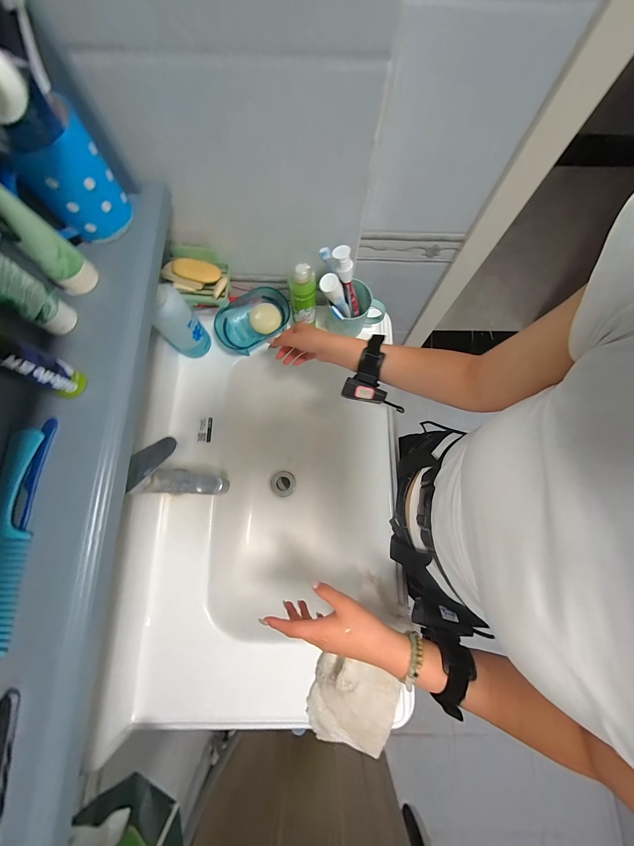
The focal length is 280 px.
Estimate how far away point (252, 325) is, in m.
0.560
